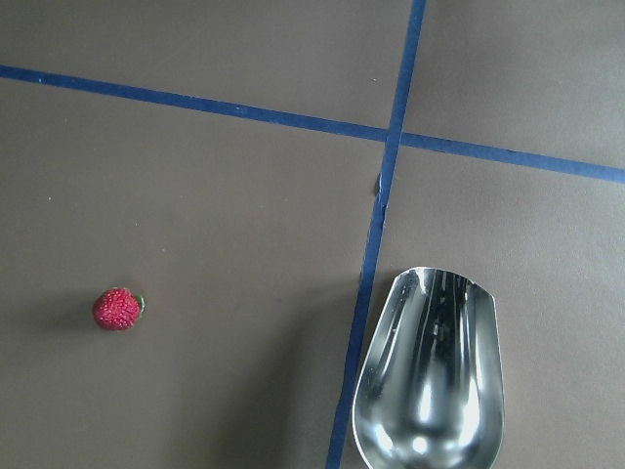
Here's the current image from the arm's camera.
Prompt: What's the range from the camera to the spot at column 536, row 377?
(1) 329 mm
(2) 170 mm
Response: (1) 329 mm

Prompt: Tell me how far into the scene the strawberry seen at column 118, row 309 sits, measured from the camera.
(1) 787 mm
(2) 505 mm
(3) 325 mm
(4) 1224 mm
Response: (3) 325 mm

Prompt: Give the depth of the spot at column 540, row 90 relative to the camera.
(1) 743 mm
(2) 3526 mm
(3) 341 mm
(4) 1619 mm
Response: (3) 341 mm

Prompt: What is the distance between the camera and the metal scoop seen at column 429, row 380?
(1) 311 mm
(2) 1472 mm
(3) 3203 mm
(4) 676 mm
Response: (1) 311 mm

